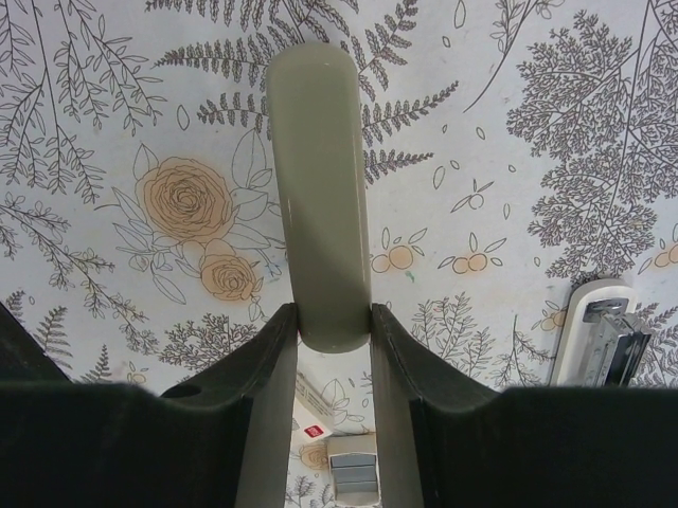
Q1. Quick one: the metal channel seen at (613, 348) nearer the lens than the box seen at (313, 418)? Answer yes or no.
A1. Yes

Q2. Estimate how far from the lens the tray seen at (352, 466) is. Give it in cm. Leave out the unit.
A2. 25.8

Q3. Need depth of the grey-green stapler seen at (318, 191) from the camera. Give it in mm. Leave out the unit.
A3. 131

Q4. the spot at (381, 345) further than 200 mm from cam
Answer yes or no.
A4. No

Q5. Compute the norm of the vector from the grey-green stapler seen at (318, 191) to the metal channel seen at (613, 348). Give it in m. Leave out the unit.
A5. 0.153

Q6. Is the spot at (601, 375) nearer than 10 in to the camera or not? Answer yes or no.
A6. Yes

